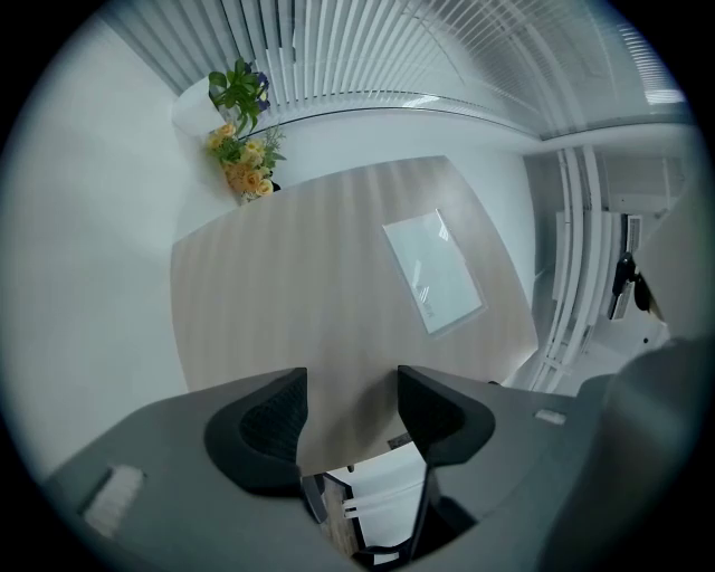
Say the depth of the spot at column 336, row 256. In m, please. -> 0.111 metres
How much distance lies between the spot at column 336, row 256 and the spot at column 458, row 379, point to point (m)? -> 0.100 metres
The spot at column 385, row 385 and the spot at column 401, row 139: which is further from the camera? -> The spot at column 401, row 139
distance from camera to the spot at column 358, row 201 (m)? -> 0.119 metres
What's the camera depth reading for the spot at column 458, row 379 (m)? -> 0.067 metres
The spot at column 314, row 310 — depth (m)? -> 0.105 metres
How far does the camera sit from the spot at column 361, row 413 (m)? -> 0.091 metres
